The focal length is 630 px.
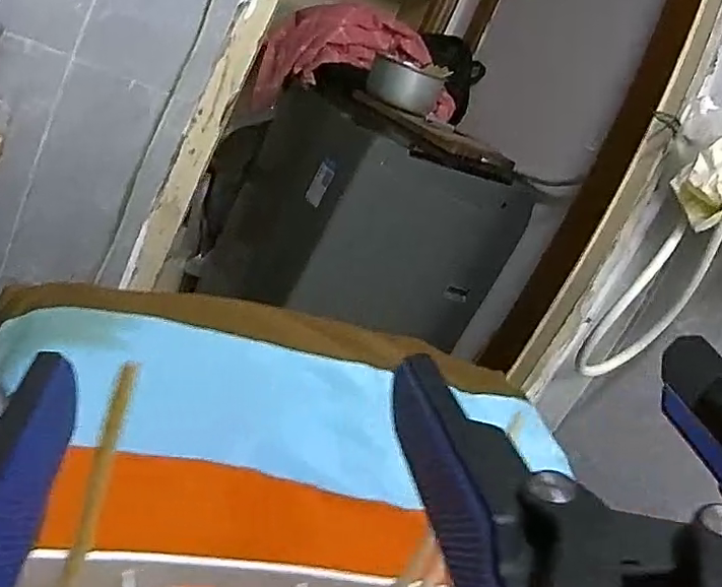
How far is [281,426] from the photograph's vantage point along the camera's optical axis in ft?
1.392

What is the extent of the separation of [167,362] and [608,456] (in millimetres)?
896

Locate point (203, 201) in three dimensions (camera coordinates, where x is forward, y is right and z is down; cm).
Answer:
(176.5, -45.6, -26.5)

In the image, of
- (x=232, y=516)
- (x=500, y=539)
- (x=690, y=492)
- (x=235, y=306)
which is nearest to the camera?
(x=500, y=539)

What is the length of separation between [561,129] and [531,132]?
0.355 feet

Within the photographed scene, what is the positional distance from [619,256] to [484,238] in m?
0.418

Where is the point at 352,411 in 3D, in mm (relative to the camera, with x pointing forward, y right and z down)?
(493, -5, 94)

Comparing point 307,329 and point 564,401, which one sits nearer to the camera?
point 307,329

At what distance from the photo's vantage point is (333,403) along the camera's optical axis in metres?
0.484

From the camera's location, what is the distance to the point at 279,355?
0.502 m

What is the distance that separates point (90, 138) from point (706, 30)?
988 millimetres

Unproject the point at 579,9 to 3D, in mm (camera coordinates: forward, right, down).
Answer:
(1454, 605, -708)

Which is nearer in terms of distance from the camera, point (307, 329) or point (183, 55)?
point (307, 329)

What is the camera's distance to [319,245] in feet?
4.052

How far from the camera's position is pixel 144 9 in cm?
61.2

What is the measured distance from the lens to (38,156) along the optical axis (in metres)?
0.652

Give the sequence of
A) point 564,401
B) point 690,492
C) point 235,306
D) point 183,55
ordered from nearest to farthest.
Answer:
point 235,306, point 183,55, point 690,492, point 564,401

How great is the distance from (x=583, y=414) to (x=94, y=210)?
0.926 m

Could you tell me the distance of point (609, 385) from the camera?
109.7 centimetres

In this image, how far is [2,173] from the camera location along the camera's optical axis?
645 millimetres

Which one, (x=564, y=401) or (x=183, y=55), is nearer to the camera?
(x=183, y=55)

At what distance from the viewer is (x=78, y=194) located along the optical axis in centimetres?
69.4

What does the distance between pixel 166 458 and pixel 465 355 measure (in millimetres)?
1207
